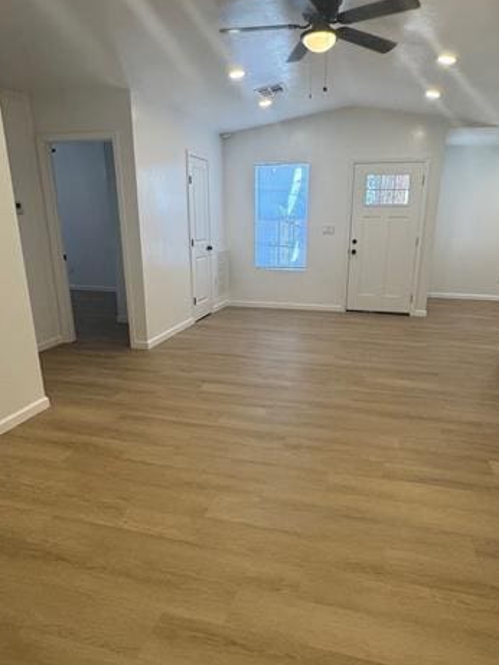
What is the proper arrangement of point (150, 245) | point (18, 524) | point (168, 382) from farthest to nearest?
point (150, 245) > point (168, 382) > point (18, 524)

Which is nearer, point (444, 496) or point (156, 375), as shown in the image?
point (444, 496)

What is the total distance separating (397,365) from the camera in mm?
4324

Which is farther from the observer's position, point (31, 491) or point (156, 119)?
point (156, 119)

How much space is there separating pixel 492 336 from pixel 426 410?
2.62 metres

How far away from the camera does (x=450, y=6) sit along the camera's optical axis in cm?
274

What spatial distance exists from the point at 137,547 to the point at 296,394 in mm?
1971

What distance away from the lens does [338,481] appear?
2.45m

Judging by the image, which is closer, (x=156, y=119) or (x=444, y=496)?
(x=444, y=496)

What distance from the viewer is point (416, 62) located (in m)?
3.85

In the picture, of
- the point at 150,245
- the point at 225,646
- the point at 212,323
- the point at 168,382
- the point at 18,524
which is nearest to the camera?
the point at 225,646

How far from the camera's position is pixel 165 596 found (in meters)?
1.70

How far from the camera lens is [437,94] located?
484 centimetres

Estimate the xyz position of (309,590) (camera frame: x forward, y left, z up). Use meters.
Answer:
(1.71, -0.24, -1.03)

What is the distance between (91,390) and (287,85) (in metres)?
3.58

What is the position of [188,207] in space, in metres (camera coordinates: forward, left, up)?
(5.60, 0.74, 1.52)

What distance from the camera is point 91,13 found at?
282 centimetres

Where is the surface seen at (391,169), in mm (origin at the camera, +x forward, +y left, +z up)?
(6096, -1935, 2182)

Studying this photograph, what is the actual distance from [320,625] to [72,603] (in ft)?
3.10

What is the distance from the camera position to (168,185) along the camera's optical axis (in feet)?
16.8

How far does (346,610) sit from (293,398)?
2025 mm

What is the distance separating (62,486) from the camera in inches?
95.8

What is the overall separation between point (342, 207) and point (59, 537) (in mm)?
5560
